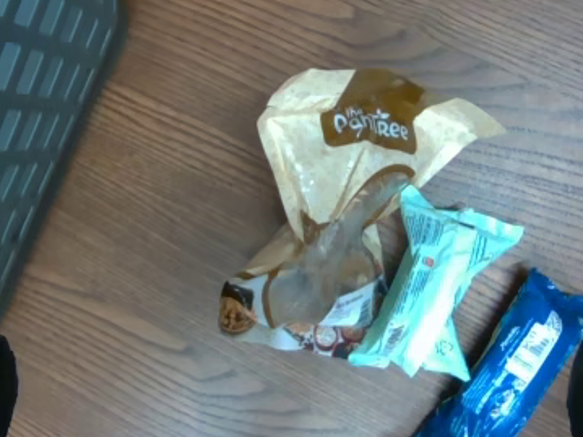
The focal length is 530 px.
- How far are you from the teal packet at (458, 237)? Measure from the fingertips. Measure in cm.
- About 26.3 centimeters
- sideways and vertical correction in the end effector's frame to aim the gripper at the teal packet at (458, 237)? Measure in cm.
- Right by 10.9 centimeters / down by 10.7 centimeters
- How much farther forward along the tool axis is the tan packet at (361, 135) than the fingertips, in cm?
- About 22.2 centimeters
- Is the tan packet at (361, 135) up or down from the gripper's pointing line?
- Down
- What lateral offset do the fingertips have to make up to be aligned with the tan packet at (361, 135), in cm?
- Right by 4.4 centimeters
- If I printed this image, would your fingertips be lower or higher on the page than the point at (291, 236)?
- Lower
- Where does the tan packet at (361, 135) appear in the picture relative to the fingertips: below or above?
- Above
